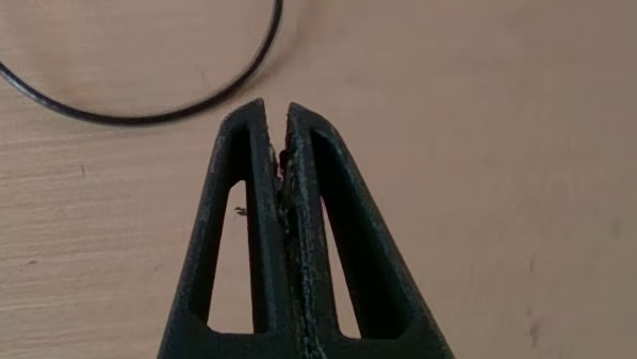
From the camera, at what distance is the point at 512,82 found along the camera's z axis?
0.409 metres

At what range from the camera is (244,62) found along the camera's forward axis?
1.320ft

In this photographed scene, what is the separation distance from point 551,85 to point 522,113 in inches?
1.14

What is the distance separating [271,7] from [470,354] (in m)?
0.236

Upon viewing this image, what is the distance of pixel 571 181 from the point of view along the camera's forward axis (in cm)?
37.2

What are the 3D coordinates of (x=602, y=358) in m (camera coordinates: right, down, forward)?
(0.118, 0.076, 0.318)

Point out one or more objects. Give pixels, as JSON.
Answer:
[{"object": "cable", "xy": [130, 120]}]

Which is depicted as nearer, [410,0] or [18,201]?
[18,201]

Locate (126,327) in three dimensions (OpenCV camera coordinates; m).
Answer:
(-0.086, 0.066, 0.303)

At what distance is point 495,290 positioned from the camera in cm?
33.2

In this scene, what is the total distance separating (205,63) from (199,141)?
6.0 cm

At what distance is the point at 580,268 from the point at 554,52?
14.3cm

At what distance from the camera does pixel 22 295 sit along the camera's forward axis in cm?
30.6

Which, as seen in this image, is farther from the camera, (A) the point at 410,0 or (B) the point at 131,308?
(A) the point at 410,0

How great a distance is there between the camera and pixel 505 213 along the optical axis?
14.03 inches

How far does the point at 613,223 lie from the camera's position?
1.179ft

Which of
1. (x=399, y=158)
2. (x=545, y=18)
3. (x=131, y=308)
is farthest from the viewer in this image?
(x=545, y=18)

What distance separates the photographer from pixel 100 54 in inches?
15.60
